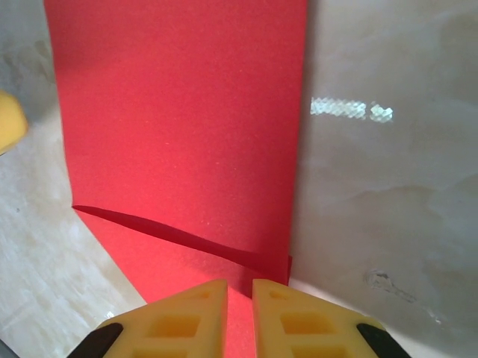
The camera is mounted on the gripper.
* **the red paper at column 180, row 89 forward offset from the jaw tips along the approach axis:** 4 cm
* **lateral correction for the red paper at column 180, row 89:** Left
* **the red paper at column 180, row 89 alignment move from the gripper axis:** Left by 2 cm / up by 6 cm
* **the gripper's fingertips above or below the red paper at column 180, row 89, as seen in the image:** Below
